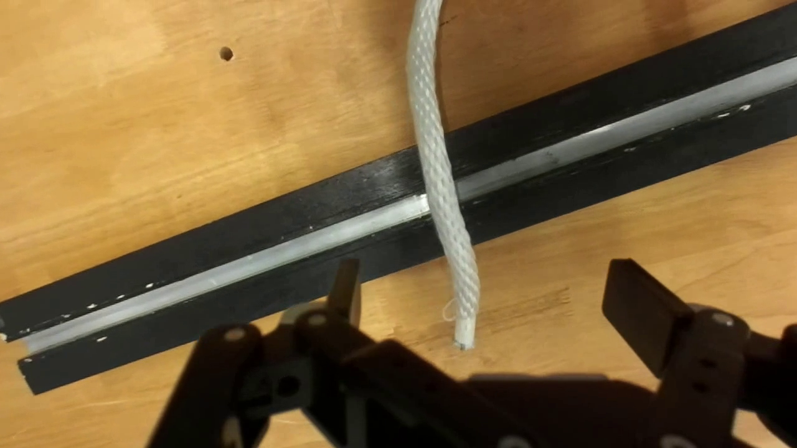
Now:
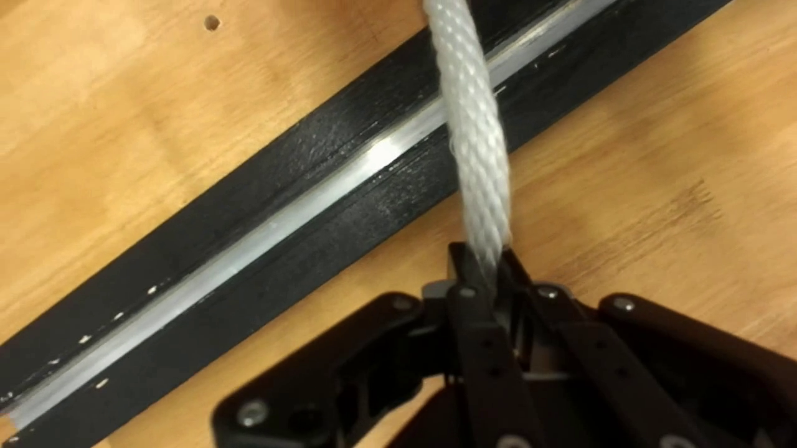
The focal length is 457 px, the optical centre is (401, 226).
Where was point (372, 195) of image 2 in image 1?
[325, 262]
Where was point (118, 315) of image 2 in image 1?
[120, 296]
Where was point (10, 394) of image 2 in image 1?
[28, 330]
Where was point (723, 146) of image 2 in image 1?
[589, 269]
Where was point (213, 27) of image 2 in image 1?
[226, 58]
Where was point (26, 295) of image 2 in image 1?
[33, 235]
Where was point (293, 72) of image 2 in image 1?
[288, 118]
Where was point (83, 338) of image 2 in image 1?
[91, 305]
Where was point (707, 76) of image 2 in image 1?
[595, 216]
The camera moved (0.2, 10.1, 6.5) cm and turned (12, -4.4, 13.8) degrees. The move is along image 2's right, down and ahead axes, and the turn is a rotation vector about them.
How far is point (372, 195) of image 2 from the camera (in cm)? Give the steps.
Match in image 1: (325, 262)
Lens distortion: small
Without the rotation = (325, 262) rotated by (-12, 4.4, -13.8) degrees = (381, 373)
Shift in y = 373 − 195 = 178 px
Pixels from centre = 373 − 226 = 147 px
Depth = (focal length × move down − pixels from centre × move ahead) ÷ shift = (457 × 10.1 − 147 × 6.5) ÷ 178 = (4615.7 − 955.5) ÷ 178 = 3660.2 ÷ 178 = 20.6 cm
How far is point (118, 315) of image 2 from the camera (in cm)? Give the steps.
Match in image 1: (120, 296)
Lens distortion: small
Without the rotation = (120, 296) rotated by (-12, 4.4, -13.8) degrees = (185, 457)
Shift in y = 457 − 315 = 142 px
Pixels from centre = 457 − 226 = 231 px
Depth = (focal length × move down − pixels from centre × move ahead) ÷ shift = (457 × 10.1 − 231 × 6.5) ÷ 142 = (4615.7 − 1501.5) ÷ 142 = 3114.2 ÷ 142 = 21.9 cm
